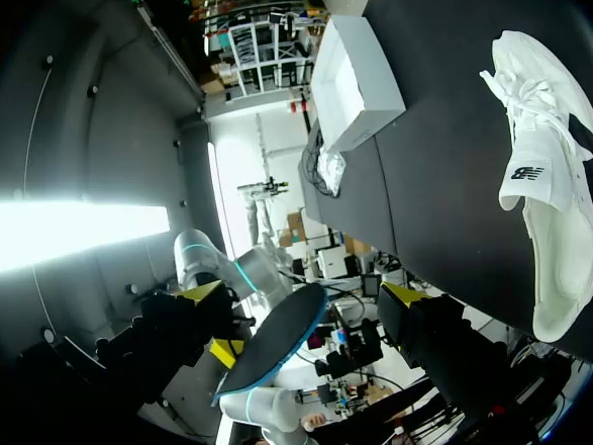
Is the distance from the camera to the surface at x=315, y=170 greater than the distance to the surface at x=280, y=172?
No

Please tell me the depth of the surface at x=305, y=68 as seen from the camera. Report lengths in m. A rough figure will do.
3.4

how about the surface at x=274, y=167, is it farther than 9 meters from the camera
No

